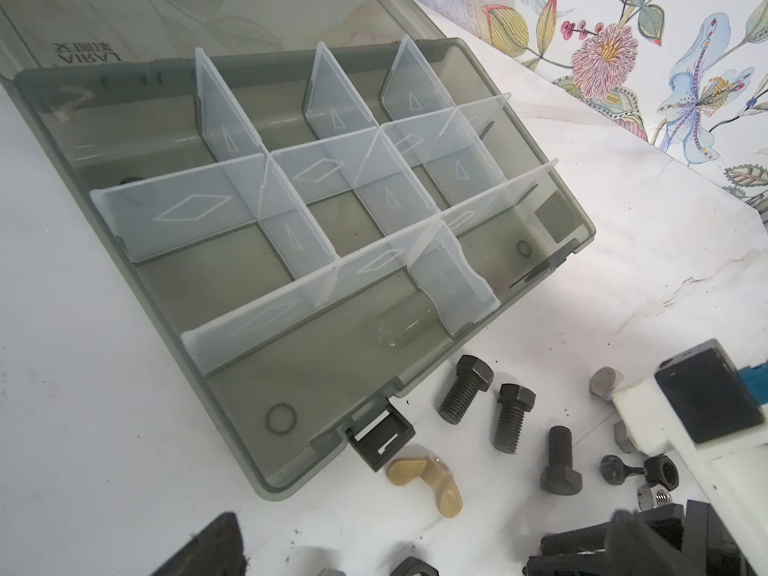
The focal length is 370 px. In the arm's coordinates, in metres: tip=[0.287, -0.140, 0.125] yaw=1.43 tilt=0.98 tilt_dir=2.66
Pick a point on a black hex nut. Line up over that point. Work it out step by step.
Black hex nut: at (411, 567)
Spot straight below the gripper: (319, 522)
Error right in the picture: about 0.046 m
Error up in the picture: about -0.020 m
Picture right, in the arm's axes = (cos(yaw), sin(yaw)) = (cos(1.43), sin(1.43)) = (0.140, 0.990)
Picture up, in the arm's axes = (-sin(yaw), cos(yaw)) = (-0.990, 0.140)
Move = error right * picture right + error up * picture up = 0.046 * (0.140, 0.990) + (-0.020) * (-0.990, 0.140) = (0.026, 0.043) m
Goal = tip + move = (0.287, -0.140) + (0.026, 0.043) = (0.313, -0.097) m
Distance to move = sqrt(0.026^2 + 0.043^2) = 0.050 m
Already lined up (within 0.02 m)? 0.050 >= 0.02, so no
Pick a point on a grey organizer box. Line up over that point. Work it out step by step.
Grey organizer box: at (330, 208)
Spot straight below the gripper: (319, 522)
Error right in the picture: about -0.013 m (measured in the arm's xy plane; from this camera angle, the point appears right of the landing spot)
Error up in the picture: about 0.180 m
Picture right, in the arm's axes = (cos(yaw), sin(yaw)) = (cos(1.43), sin(1.43)) = (0.140, 0.990)
Picture up, in the arm's axes = (-sin(yaw), cos(yaw)) = (-0.990, 0.140)
Move = error right * picture right + error up * picture up = -0.013 * (0.140, 0.990) + 0.180 * (-0.990, 0.140) = (-0.180, 0.012) m
Goal = tip + move = (0.287, -0.140) + (-0.180, 0.012) = (0.107, -0.128) m
Distance to move = sqrt((-0.180)^2 + 0.012^2) = 0.180 m
Already lined up (within 0.02 m)? 0.180 >= 0.02, so no
